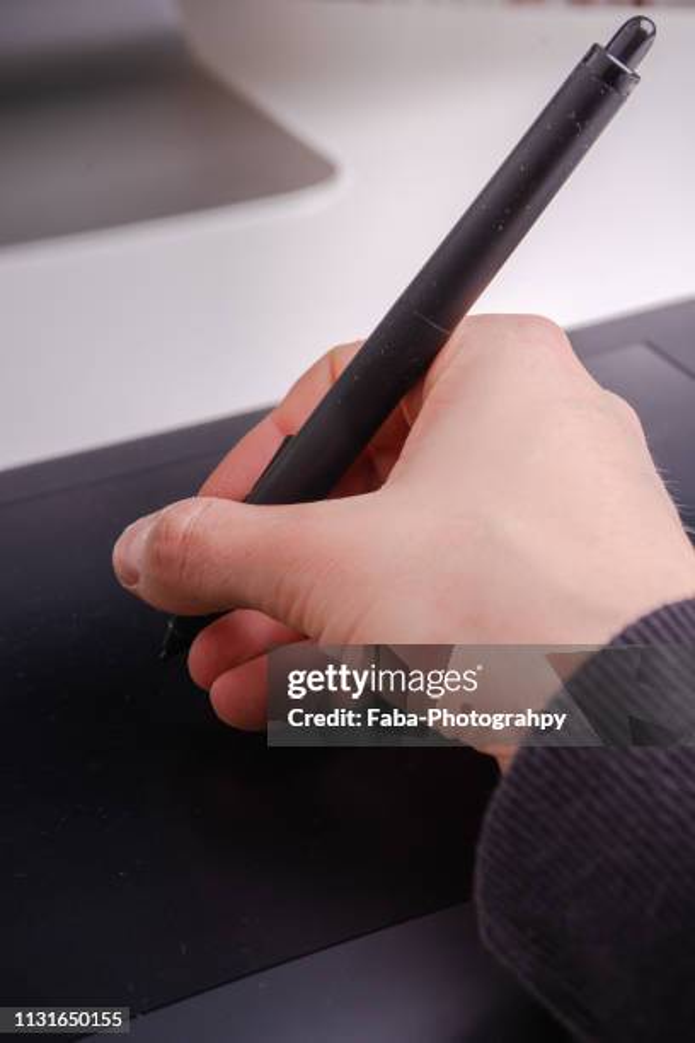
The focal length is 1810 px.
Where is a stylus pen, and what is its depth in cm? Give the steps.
Pixel: (448, 283)
Opposite edges: (162, 656), (653, 23)
Size in pixels = sqrt((653 - 162)^2 + (656 - 23)^2) = 801 px
Physical size: about 14.6 cm
Depth = focal length * physical size / size in pixels = 1810 * 14.6 / 801 = 33.0 cm
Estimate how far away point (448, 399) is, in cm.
33.0
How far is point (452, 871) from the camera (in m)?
0.309
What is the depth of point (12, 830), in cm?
31.7
